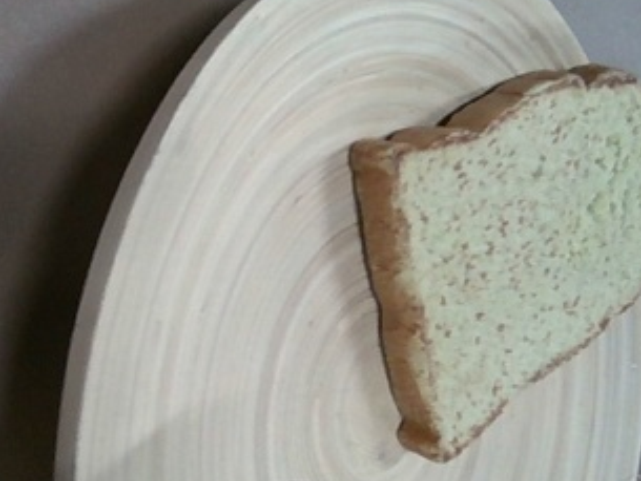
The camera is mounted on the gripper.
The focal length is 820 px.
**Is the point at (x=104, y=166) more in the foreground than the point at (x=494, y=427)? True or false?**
True

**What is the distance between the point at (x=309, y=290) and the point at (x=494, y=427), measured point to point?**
About 0.128 m

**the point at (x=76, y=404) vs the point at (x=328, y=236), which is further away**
The point at (x=328, y=236)

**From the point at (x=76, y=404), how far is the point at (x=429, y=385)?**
About 0.150 m

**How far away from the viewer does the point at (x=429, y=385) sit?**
About 0.286 m

